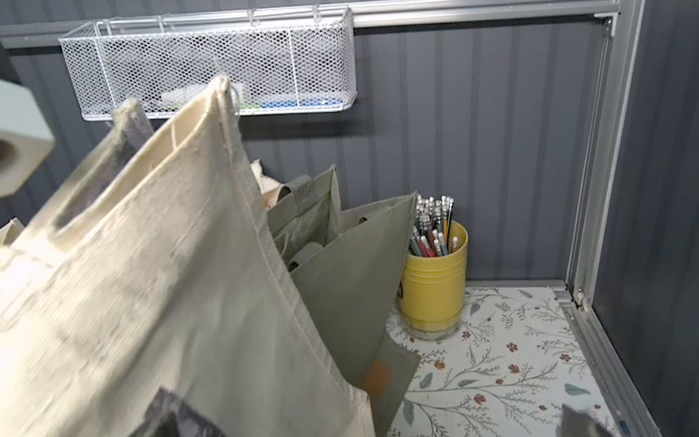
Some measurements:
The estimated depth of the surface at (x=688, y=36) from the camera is 44 cm.
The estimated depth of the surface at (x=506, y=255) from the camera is 77 cm.
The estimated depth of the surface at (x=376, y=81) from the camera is 66 cm.
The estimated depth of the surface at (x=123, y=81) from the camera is 60 cm.
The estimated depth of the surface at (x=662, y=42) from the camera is 49 cm.
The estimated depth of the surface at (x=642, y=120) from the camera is 55 cm.
